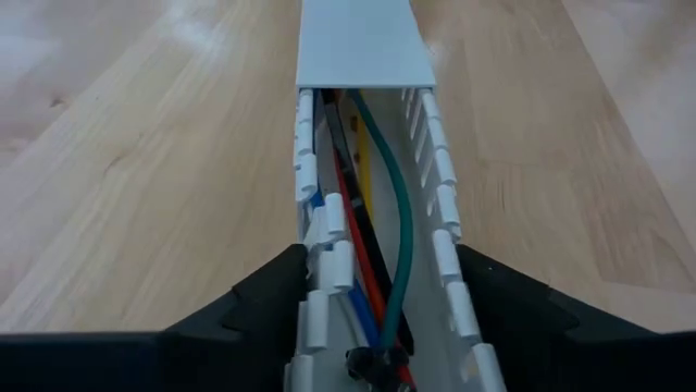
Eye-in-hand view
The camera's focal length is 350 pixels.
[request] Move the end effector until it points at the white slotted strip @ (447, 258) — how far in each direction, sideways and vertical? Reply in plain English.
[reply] You'd go 0.6 inches to the right and 0.4 inches up.
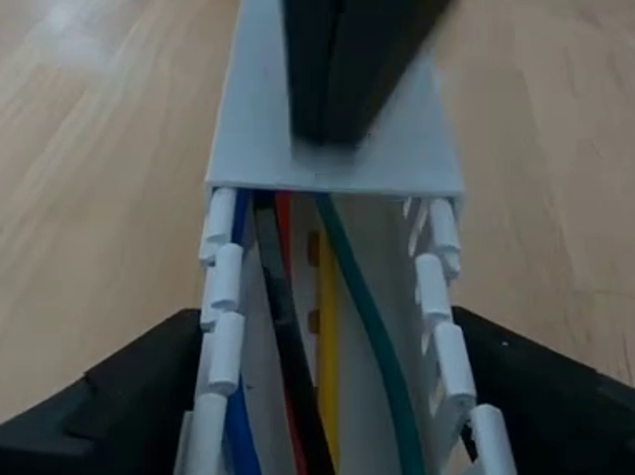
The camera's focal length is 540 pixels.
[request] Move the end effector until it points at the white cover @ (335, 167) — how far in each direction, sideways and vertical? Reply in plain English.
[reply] You'd go 0.0 inches to the right and 1.3 inches up.
